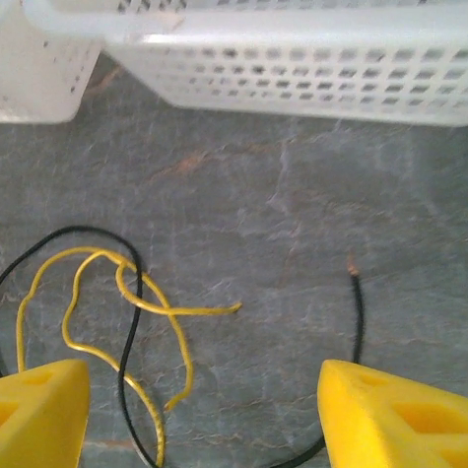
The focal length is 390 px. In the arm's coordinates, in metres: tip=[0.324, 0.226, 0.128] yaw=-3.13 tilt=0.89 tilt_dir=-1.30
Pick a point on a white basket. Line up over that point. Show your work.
White basket: at (0, 71)
Spot straight below the gripper: (272, 387)
Error right in the image ≈ -0.126 m
Error up in the image ≈ 0.160 m
Image right, in the arm's axes = (cos(yaw), sin(yaw)) = (cos(-3.13), sin(-3.13)) = (-1.000, -0.012)
Image up, in the arm's axes = (-sin(yaw), cos(yaw)) = (0.012, -1.000)
Move = error right × image right + error up × image up = -0.126 × (-1.000, -0.012) + 0.160 × (0.012, -1.000) = (0.128, -0.158) m
Goal = tip + move = (0.324, 0.226) + (0.128, -0.158) = (0.452, 0.068) m
Length of the move = √(0.128² + (-0.158)²) = 0.203 m
Lined up before the move (within 0.02 m)? 0.203 ≥ 0.02, so no
